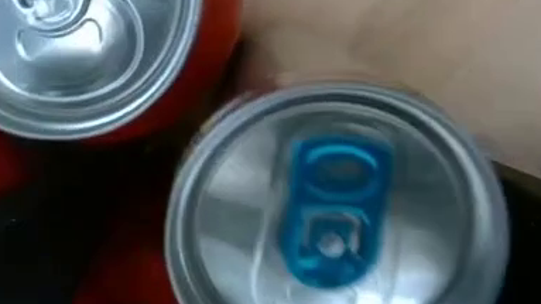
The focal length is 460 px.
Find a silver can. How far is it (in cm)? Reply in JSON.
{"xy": [336, 225], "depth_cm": 7.0}
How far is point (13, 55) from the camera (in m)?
0.079
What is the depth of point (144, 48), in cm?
7.7
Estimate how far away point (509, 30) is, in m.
0.192
